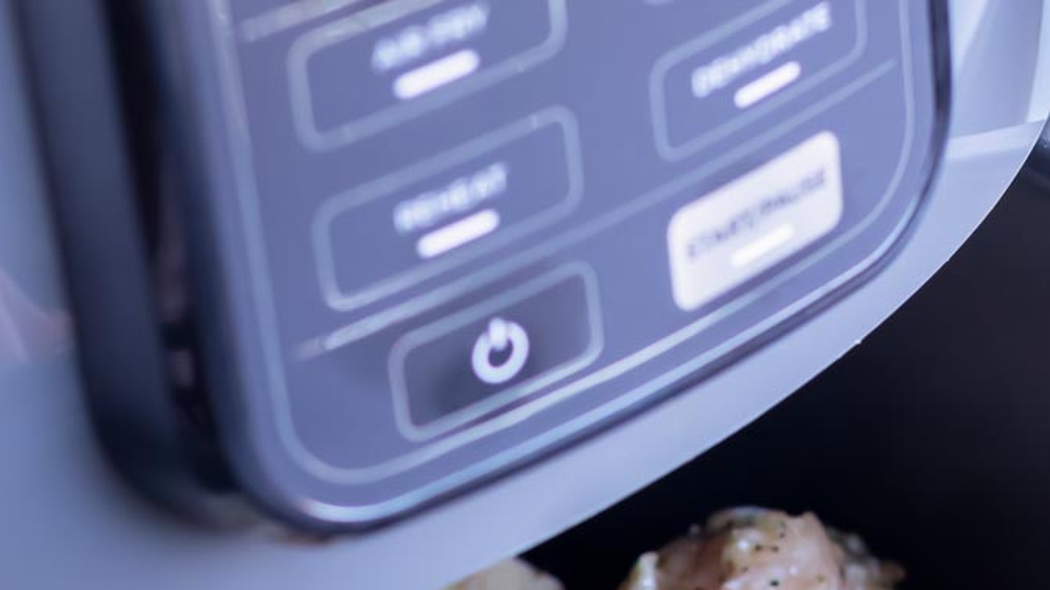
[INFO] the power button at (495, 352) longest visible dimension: 2.3 cm
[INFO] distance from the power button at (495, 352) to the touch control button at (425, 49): 3.5 cm
